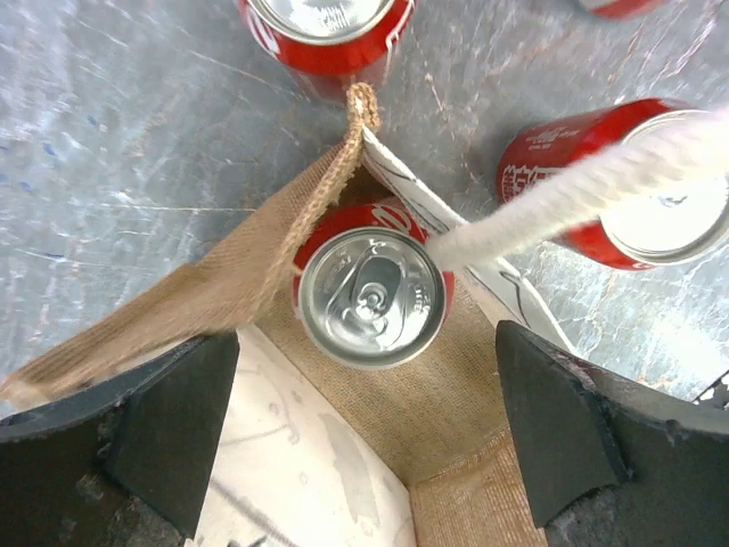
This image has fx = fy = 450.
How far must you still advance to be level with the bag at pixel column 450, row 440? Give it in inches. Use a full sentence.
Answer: Along the gripper's pointing direction, the bag at pixel column 450, row 440 lies ahead of the fingertips by 0.9 inches.
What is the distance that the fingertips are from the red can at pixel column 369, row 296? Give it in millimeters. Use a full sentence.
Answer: The separation between the fingertips and the red can at pixel column 369, row 296 measures 14 millimeters.
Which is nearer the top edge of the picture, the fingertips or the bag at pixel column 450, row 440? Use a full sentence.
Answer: The fingertips are closer to the top edge than the bag at pixel column 450, row 440.
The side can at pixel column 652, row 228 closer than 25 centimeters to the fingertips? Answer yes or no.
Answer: yes
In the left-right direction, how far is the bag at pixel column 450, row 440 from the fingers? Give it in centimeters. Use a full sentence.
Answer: I need to move sideways to line up with the bag at pixel column 450, row 440, and the move is 5.6 centimeters to the right.
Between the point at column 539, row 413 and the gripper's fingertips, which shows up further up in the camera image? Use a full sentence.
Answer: The gripper's fingertips are further up in the camera image.
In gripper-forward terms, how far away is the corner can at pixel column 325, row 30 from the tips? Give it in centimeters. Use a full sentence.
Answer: Looking down the gripper's axis, the fingertips are behind the corner can at pixel column 325, row 30 by 6.8 centimeters.
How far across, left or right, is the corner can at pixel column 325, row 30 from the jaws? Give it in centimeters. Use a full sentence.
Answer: The side offset from the fingertips to the corner can at pixel column 325, row 30 works out to 1.2 centimeters to the left.
